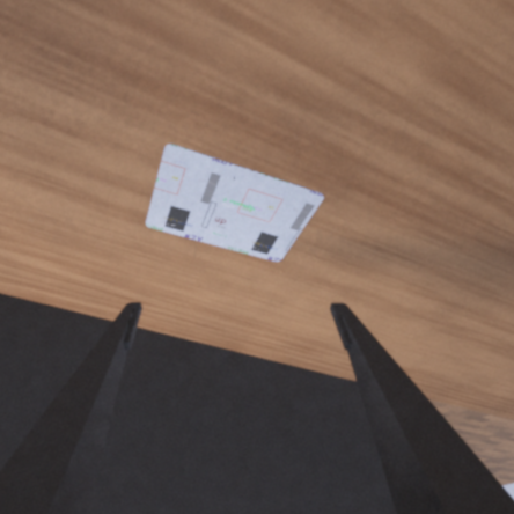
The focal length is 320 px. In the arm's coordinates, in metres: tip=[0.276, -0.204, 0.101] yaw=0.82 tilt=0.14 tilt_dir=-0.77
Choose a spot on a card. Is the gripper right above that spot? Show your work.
Card: pixel (228, 204)
Going straight down, the gripper lands at: (233, 218)
Offset right in the picture: about -0.003 m
Offset up in the picture: about 0.009 m
Picture right, in the arm's axes = (cos(yaw), sin(yaw)) = (cos(0.82), sin(0.82)) = (0.682, 0.731)
Picture up, in the arm's axes = (-sin(yaw), cos(yaw)) = (-0.731, 0.682)
Move = offset right * picture right + offset up * picture up = -0.003 * (0.682, 0.731) + 0.009 * (-0.731, 0.682) = (-0.009, 0.004) m
Goal = tip + move = (0.276, -0.204) + (-0.009, 0.004) = (0.267, -0.200) m
Distance to move = sqrt((-0.009)^2 + 0.004^2) = 0.010 m
Lined up (within 0.02 m)? 0.010 < 0.02, so yes
